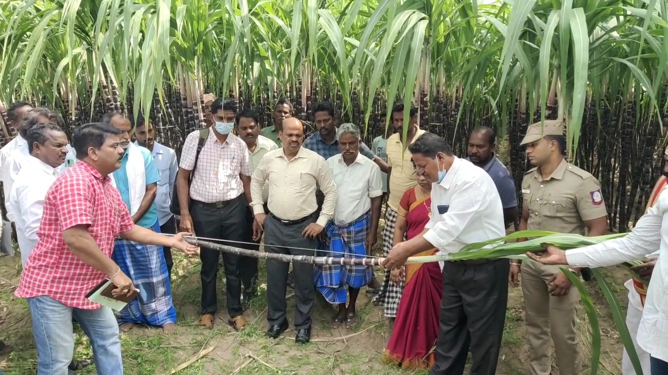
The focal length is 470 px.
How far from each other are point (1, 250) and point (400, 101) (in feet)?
9.34

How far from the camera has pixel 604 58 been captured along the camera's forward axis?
234 centimetres

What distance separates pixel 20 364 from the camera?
2.66 metres

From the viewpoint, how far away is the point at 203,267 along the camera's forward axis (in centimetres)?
307

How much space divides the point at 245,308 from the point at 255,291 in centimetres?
16

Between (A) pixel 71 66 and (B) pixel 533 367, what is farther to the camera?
(A) pixel 71 66

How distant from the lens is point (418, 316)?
2533 millimetres

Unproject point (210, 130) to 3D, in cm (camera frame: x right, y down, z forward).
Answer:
(-78, -36, 294)

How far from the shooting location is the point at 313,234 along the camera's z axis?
2.75 m

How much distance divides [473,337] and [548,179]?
0.83 metres

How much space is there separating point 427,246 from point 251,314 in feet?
5.22

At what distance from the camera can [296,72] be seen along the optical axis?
3.63m

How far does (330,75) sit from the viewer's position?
429 cm

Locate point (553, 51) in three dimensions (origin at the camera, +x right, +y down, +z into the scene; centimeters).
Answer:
(105, -65, 224)

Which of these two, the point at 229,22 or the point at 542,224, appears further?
the point at 229,22

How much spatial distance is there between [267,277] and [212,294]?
47cm

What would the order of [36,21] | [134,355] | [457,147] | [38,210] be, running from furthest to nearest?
[457,147]
[36,21]
[134,355]
[38,210]

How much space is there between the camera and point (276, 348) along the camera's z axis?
9.32 ft

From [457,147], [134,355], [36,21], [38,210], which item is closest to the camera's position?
[38,210]

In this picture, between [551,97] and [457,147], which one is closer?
[551,97]

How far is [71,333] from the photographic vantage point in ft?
6.52

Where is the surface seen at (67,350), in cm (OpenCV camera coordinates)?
(-111, 68, 195)

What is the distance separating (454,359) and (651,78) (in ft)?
6.42
